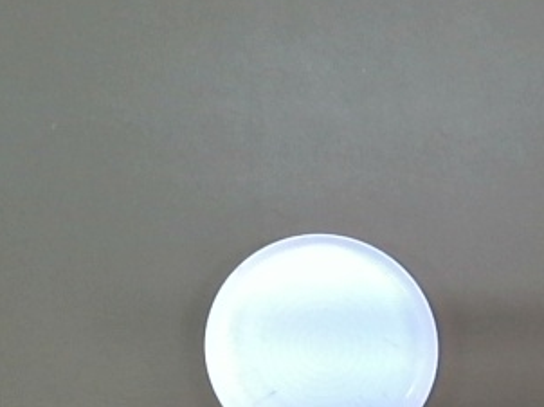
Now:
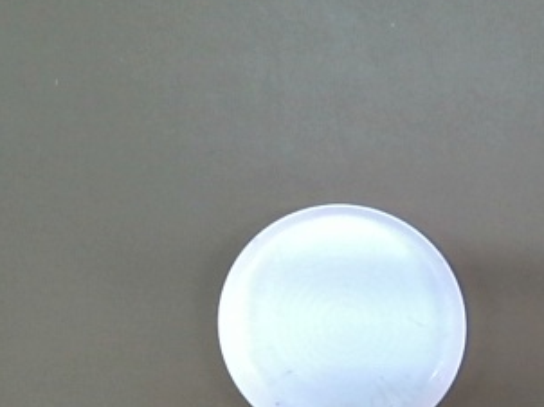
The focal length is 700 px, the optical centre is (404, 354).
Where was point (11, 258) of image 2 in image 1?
[10, 290]
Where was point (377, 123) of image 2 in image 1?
[351, 159]
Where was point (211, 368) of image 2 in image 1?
[199, 390]
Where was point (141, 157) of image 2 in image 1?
[133, 194]
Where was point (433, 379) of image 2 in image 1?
[408, 396]
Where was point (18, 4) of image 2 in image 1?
[21, 57]
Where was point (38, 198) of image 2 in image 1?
[36, 234]
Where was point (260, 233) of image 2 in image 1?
[243, 262]
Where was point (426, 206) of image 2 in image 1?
[398, 234]
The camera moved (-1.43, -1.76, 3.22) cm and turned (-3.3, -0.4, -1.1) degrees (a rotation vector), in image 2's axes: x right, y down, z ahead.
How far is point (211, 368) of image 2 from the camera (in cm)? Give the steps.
Same point in image 1: (199, 390)
Lens distortion: small
With the camera's turn undone = (199, 390) rotated by (3.3, 0.4, 1.1) degrees = (204, 346)
Shift in y = 346 − 368 = -22 px
Pixels from centre = 346 − 354 = -8 px
Depth = (focal length × move down − pixels from centre × move ahead) / shift = (700 × (-1.76) − (-8) × 3.22) / (-22) = (-1232 − (-25.76)) / (-22) = -1206.24 / (-22) = 54.8 cm
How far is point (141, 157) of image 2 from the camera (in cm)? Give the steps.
Same point in image 1: (133, 194)
Lens distortion: small
With the camera's turn undone = (133, 194) rotated by (3.3, 0.4, 1.1) degrees = (138, 146)
Shift in y = 146 − 157 = -11 px
Pixels from centre = 146 − 354 = -208 px
Depth = (focal length × move down − pixels from centre × move ahead) / shift = (700 × (-1.76) − (-208) × 3.22) / (-11) = (-1232 − (-669.76)) / (-11) = -562.24 / (-11) = 51.1 cm
